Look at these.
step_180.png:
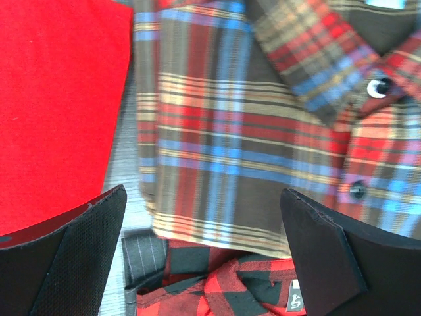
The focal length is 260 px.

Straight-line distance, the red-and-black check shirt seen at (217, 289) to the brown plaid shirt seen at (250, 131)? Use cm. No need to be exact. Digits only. 15
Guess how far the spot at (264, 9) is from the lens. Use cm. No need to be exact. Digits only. 18
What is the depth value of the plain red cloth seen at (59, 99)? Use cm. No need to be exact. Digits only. 21
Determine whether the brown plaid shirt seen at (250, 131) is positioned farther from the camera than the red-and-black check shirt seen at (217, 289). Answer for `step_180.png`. no
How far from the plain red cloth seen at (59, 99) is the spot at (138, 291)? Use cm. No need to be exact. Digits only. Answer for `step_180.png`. 19
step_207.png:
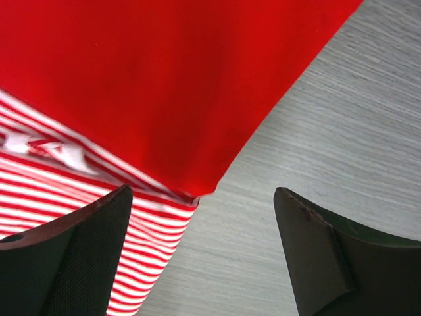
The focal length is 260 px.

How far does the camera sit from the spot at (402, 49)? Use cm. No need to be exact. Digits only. 17
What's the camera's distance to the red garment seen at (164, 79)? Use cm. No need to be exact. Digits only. 15
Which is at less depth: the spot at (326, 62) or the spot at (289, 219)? spot at (289, 219)
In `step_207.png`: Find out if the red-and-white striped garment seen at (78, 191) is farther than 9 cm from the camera yes
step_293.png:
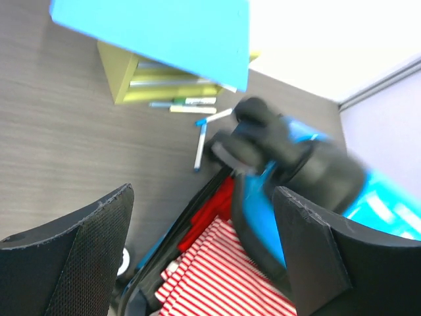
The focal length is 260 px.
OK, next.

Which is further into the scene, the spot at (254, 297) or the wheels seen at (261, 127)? spot at (254, 297)
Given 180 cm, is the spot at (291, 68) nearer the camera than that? yes
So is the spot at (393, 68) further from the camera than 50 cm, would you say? yes
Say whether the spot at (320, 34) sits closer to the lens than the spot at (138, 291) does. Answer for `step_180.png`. yes
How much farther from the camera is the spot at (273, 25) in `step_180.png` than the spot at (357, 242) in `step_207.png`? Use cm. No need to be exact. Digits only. 11
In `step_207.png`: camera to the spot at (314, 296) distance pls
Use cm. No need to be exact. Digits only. 10
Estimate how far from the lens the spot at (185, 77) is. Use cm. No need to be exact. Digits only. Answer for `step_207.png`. 15
